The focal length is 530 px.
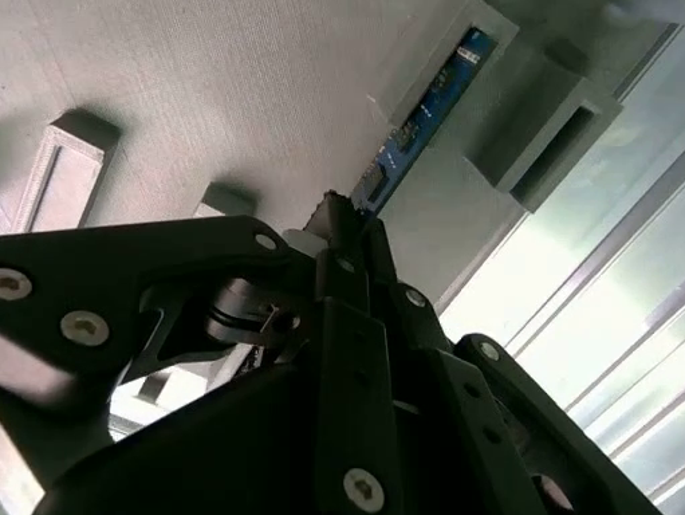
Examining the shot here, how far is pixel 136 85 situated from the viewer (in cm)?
15.2

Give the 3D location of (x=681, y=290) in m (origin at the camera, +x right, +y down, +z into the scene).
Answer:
(0.127, 0.012, 0.206)

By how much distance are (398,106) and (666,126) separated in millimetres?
97

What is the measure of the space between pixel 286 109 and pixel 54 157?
0.225 ft

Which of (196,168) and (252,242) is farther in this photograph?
(196,168)

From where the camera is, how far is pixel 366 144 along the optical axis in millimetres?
165

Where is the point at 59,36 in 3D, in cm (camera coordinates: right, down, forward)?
(-7.9, -6.2, 14.4)

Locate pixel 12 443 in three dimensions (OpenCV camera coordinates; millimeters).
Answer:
(-42, 24, 64)

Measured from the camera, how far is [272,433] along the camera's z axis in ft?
0.247

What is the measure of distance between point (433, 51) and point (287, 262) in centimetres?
6.2

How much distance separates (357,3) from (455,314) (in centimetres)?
11.4

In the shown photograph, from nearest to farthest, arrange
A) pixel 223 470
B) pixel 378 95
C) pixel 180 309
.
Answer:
pixel 223 470
pixel 180 309
pixel 378 95

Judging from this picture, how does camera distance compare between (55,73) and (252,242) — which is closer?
(252,242)

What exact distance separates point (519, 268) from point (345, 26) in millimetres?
104

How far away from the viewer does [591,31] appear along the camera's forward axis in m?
0.155

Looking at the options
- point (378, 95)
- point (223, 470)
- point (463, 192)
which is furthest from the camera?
point (463, 192)

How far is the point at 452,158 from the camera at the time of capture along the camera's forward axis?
0.169 m

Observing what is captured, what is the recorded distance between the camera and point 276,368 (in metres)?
0.090

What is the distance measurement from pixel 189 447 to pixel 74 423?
0.71 inches

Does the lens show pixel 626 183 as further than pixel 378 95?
Yes

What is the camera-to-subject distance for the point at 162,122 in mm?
157

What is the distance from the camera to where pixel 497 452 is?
0.273 feet

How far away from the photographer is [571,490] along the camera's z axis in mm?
98
